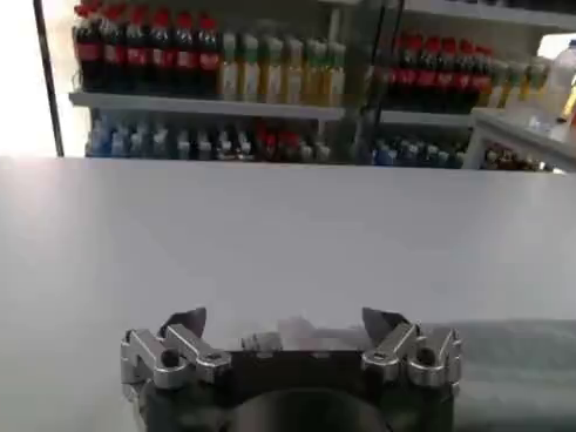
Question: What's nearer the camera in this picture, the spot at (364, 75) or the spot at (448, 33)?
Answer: spot at (364, 75)

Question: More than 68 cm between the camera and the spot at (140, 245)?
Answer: nope

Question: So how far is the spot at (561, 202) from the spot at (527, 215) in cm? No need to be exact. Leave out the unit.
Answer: 10

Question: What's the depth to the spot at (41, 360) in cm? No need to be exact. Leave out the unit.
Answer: 23

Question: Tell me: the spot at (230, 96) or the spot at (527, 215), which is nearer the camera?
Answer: spot at (527, 215)

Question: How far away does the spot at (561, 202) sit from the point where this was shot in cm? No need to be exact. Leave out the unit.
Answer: 60

